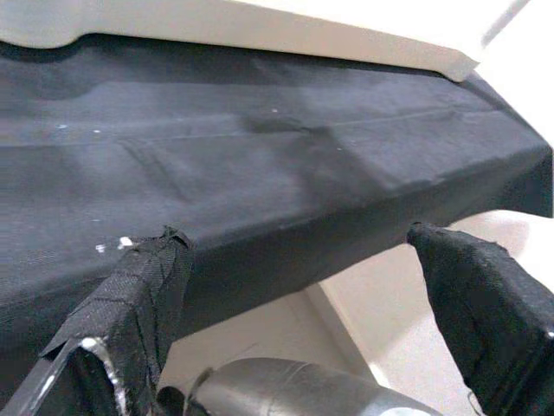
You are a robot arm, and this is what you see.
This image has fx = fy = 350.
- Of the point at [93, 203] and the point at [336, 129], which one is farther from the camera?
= point at [336, 129]
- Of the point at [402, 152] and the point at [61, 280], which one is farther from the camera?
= point at [402, 152]
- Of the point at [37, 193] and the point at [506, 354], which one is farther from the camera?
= point at [37, 193]
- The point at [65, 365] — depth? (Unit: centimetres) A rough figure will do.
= 6
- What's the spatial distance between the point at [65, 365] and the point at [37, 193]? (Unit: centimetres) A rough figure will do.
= 12
